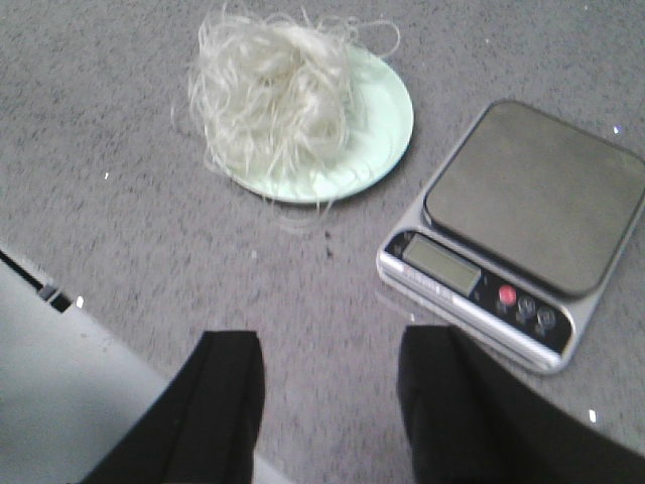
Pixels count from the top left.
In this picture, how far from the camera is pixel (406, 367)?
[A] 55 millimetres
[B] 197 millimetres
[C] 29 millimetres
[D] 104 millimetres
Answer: [D] 104 millimetres
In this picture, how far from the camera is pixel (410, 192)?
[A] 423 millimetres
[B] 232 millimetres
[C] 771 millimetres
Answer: [A] 423 millimetres
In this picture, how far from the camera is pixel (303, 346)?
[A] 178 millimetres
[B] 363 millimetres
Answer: [B] 363 millimetres
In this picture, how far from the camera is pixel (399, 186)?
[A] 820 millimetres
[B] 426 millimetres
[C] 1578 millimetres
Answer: [B] 426 millimetres
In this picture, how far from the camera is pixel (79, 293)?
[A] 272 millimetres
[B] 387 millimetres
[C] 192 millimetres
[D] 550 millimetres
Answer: [B] 387 millimetres
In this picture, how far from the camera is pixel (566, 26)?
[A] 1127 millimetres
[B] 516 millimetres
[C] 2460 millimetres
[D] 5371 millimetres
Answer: [B] 516 millimetres
